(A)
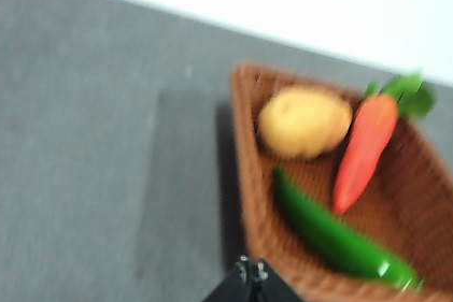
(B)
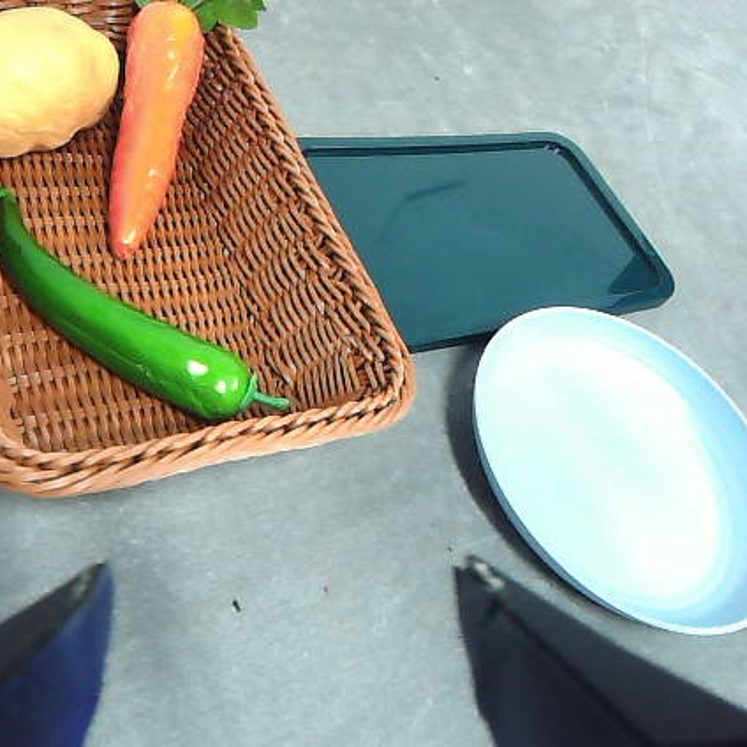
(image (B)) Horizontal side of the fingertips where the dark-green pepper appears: left
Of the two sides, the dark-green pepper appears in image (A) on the right.
